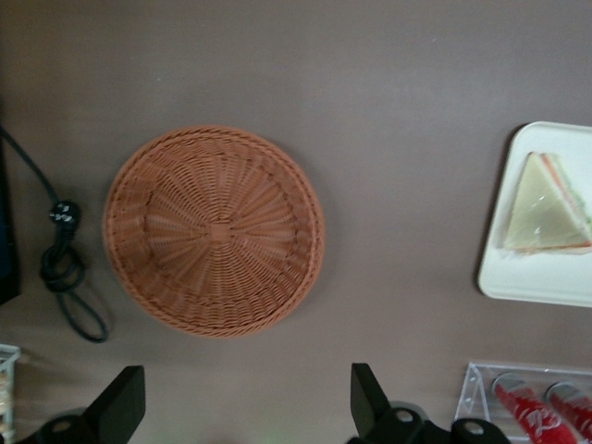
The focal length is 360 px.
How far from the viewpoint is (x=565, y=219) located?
0.535m

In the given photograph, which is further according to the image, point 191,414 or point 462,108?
point 191,414

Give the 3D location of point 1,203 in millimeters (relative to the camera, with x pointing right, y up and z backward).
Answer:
(-413, 33, -496)

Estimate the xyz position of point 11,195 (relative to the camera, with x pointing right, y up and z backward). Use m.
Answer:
(-0.413, 0.044, -0.514)

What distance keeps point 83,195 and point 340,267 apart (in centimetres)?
39.2

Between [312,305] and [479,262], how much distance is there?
26.8 cm

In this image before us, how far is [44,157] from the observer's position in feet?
1.650

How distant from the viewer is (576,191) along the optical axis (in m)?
0.527

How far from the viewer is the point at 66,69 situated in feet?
1.566

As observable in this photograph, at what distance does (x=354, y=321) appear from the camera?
1.875ft

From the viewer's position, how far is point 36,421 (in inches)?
23.79

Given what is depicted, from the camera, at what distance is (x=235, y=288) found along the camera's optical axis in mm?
540

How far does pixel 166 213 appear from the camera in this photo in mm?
513

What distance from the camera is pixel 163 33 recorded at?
46.9 centimetres

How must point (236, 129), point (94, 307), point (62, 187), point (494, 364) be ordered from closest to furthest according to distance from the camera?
point (236, 129) < point (62, 187) < point (94, 307) < point (494, 364)

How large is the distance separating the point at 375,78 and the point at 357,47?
0.046m

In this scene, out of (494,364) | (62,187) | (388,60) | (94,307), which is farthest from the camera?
(494,364)

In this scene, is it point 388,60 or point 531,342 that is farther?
point 531,342

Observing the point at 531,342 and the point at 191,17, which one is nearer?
the point at 191,17

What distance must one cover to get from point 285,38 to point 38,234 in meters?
0.455

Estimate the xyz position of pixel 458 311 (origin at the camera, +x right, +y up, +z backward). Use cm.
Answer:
(25.5, -13.5, -57.1)

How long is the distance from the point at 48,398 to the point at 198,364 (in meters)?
0.260

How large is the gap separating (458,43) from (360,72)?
136 mm
